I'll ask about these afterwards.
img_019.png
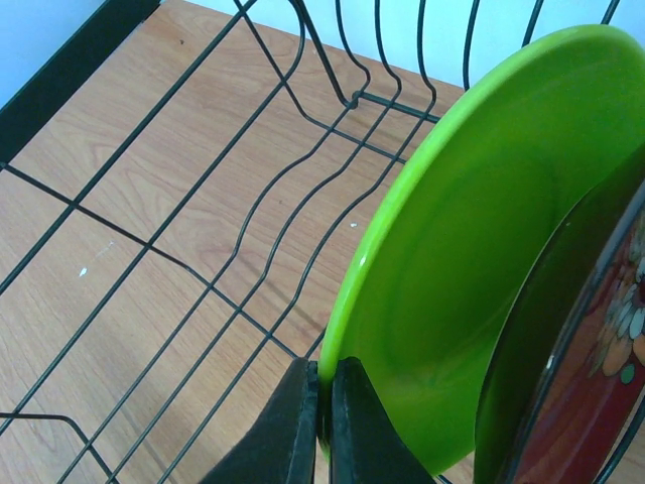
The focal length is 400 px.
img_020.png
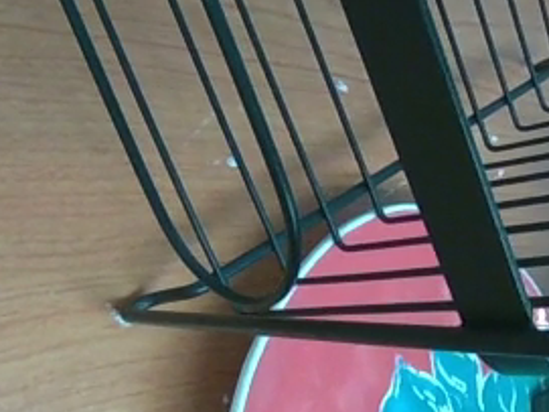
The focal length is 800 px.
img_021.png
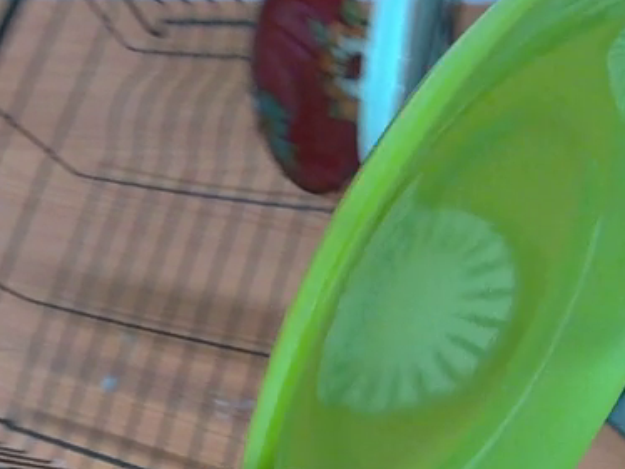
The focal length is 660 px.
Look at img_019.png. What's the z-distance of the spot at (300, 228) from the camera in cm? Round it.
28 cm

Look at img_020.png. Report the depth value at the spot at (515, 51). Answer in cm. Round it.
42 cm

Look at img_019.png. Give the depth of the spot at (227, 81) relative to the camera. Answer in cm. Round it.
37 cm

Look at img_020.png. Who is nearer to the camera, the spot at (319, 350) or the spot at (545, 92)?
the spot at (319, 350)

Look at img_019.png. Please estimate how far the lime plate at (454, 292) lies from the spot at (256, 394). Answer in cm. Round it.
16 cm

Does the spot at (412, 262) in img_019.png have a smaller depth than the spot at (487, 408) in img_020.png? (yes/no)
yes

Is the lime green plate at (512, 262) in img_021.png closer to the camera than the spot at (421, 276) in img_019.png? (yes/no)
no

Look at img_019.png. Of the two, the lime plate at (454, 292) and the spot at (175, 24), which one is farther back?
the spot at (175, 24)

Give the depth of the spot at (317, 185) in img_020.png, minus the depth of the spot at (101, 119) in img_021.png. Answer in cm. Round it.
-30 cm

